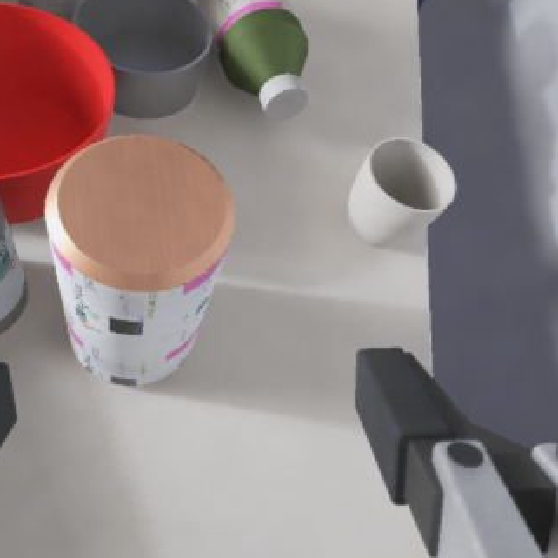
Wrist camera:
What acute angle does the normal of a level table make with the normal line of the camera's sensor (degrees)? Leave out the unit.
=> 30
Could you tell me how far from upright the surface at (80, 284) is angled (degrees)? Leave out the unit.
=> 0
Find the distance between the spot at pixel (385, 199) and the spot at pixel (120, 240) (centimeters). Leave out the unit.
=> 18
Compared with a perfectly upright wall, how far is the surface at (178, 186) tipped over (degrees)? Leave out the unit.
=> 90
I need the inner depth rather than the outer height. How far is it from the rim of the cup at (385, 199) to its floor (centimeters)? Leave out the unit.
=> 5
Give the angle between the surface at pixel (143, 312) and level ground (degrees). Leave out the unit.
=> 90
